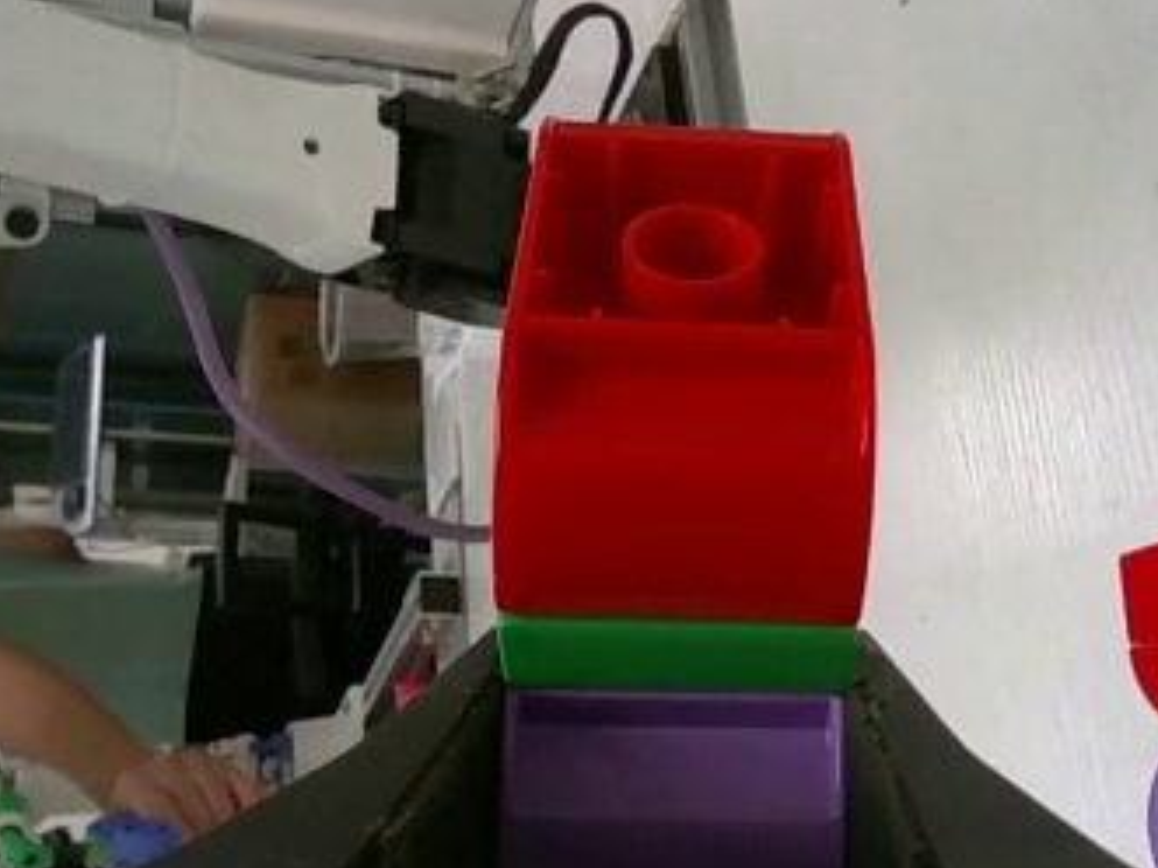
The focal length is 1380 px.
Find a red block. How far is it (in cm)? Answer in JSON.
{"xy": [683, 470], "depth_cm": 11.4}
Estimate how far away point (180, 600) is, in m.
2.310
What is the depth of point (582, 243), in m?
0.137
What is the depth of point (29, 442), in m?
4.082
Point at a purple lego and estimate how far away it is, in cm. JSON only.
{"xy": [666, 820], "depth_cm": 12.2}
